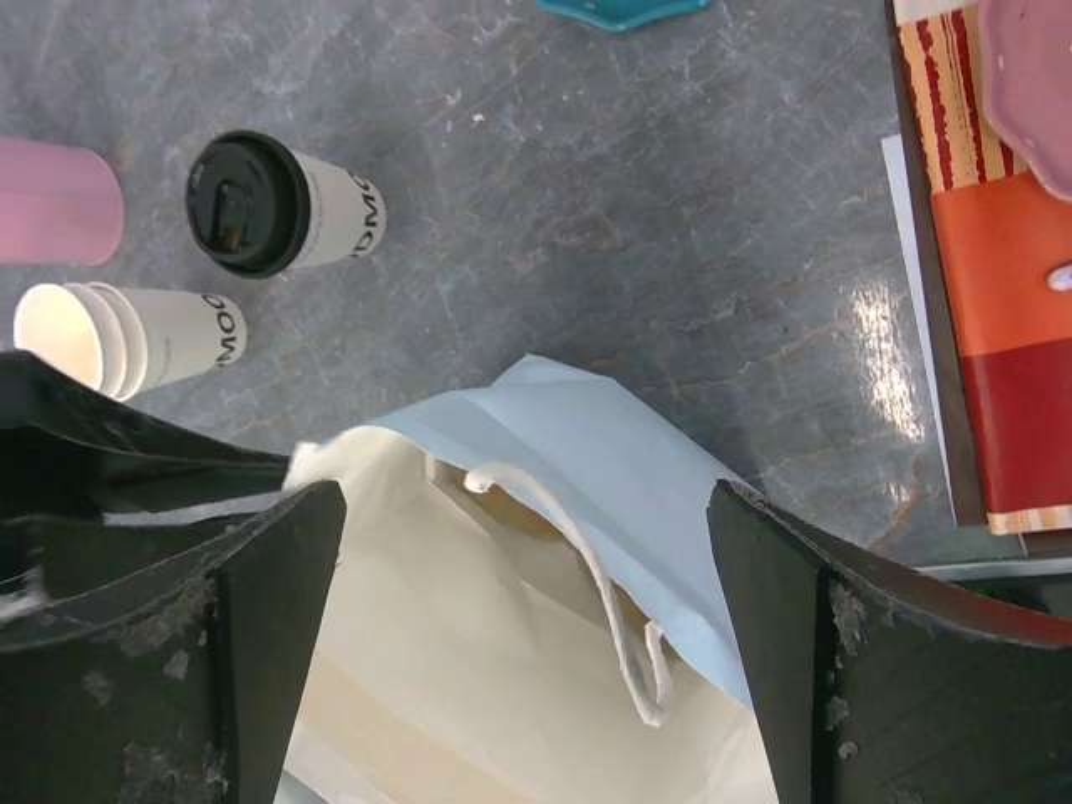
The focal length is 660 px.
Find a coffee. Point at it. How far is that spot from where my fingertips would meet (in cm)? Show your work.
Where the fingertips would meet: at (524, 495), depth ≈ 14.9 cm
Coffee: at (270, 210), depth ≈ 38.5 cm
Forward = object depth - fingertip depth = 38.5 - 14.9 = 23.6 cm
Right of the fingertips ≈ -15.3 cm
Down from the fingertips ≈ -13.5 cm
Straight-line distance = √(forward² + right² + down²) = √(23.6² + (-15.3)² + (-13.5)²) = 31.2 cm
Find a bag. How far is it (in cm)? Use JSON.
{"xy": [533, 707], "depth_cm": 34.7}
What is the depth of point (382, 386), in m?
0.527
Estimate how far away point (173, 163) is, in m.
0.563
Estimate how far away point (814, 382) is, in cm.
40.7
